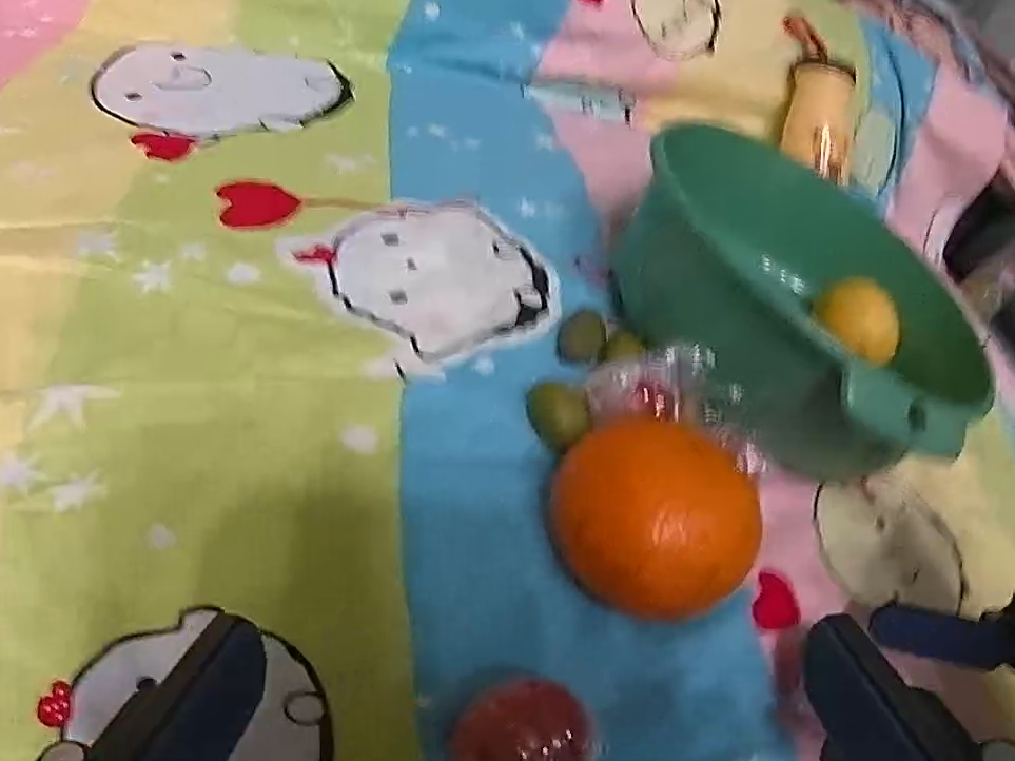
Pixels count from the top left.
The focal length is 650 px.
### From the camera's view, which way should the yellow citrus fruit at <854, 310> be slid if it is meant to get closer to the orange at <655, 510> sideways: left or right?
left

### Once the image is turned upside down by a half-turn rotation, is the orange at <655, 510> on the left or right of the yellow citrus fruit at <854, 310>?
right

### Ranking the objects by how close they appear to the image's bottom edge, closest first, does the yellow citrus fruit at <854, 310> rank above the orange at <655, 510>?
no

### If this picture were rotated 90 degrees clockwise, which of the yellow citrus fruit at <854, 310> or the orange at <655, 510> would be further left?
the orange

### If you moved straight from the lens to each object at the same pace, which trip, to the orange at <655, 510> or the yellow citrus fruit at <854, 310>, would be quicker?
the orange

